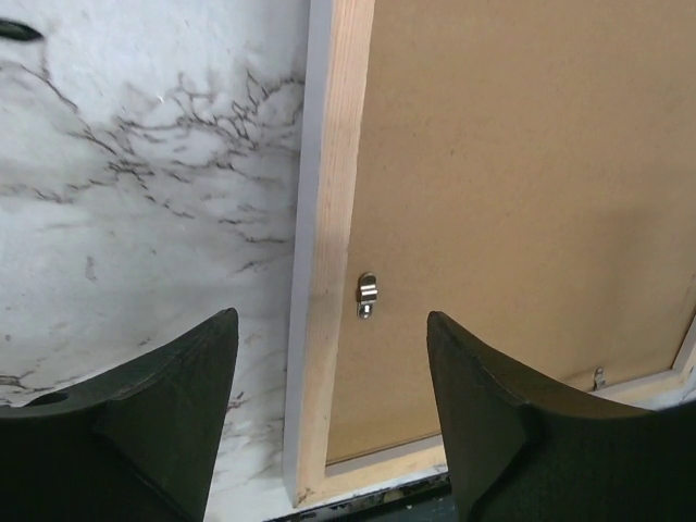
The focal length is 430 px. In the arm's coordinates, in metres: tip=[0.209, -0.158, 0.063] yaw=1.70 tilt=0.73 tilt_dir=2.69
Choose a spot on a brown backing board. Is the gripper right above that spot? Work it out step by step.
Brown backing board: pixel (523, 207)
Spot straight below the gripper: (306, 296)
Gap right in the picture ≈ 0.116 m
Gap up in the picture ≈ 0.028 m
Picture right, in the arm's axes = (cos(yaw), sin(yaw)) = (cos(1.70), sin(1.70)) = (-0.129, 0.992)
Picture up, in the arm's axes = (-sin(yaw), cos(yaw)) = (-0.992, -0.129)
Move = gap right * picture right + gap up * picture up = 0.116 * (-0.129, 0.992) + 0.028 * (-0.992, -0.129) = (-0.043, 0.111) m
Goal = tip + move = (0.209, -0.158) + (-0.043, 0.111) = (0.166, -0.047) m
Length of the move = sqrt((-0.043)^2 + 0.111^2) = 0.119 m
Lined up (within 0.02 m)? 0.119 >= 0.02, so no
